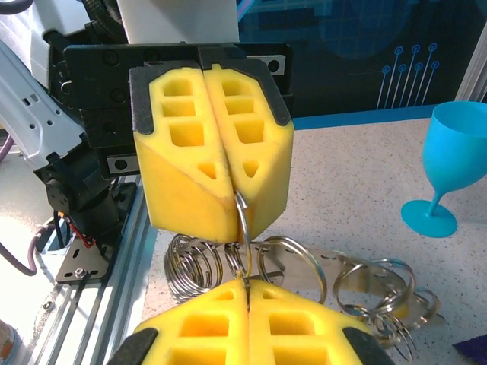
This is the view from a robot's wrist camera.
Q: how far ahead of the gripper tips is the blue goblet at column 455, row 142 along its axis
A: The fingertips would come level with the blue goblet at column 455, row 142 after a forward move of 23.8 centimeters.
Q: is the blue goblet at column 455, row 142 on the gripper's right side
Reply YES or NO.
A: YES
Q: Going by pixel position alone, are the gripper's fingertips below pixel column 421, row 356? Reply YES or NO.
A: NO.
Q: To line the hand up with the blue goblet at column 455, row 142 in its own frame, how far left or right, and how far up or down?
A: Aligning the claw with the blue goblet at column 455, row 142 in the gripper's own frame takes 22.4 centimeters to the right and 2.6 centimeters down.
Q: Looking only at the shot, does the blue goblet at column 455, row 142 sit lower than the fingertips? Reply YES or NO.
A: NO.
